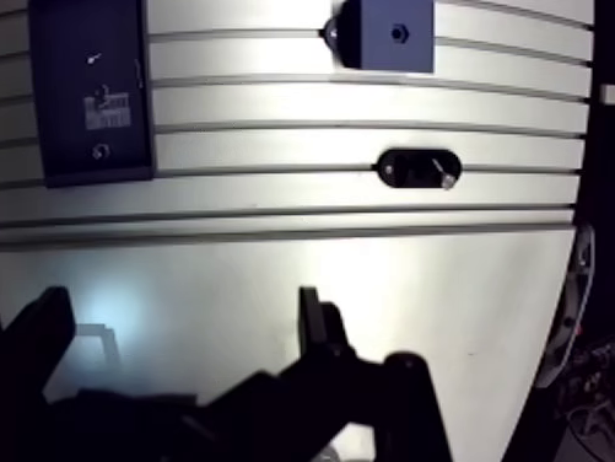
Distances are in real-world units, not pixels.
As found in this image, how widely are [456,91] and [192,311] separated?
40.8 centimetres

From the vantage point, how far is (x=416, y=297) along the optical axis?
0.593 meters

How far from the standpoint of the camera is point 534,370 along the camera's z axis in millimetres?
680

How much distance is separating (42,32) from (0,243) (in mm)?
263

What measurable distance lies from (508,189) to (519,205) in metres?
0.033

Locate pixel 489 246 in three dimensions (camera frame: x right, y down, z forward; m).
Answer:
(0.237, 0.019, 0.581)

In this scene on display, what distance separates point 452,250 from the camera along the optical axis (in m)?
0.575

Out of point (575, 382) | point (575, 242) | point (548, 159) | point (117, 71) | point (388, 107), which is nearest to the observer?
point (117, 71)

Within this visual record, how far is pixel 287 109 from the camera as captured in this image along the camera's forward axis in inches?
19.46

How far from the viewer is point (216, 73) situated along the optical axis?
18.43 inches

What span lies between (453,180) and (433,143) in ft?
0.192

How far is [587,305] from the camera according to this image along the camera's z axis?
191.9cm

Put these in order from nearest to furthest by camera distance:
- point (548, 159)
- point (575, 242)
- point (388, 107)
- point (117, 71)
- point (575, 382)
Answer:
point (117, 71)
point (388, 107)
point (548, 159)
point (575, 242)
point (575, 382)

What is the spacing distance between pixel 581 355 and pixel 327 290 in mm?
1939

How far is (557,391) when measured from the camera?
198.3 centimetres

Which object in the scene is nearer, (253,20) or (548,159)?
(253,20)

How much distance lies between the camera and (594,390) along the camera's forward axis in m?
1.853

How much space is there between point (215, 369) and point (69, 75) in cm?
40.0

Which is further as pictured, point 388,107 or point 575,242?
point 575,242

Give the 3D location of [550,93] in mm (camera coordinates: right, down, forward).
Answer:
(318, -178, 535)

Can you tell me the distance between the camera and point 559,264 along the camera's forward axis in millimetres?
609

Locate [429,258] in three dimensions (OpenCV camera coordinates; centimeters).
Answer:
(15.2, 3.4, 57.4)

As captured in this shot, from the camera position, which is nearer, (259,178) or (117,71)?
(117,71)
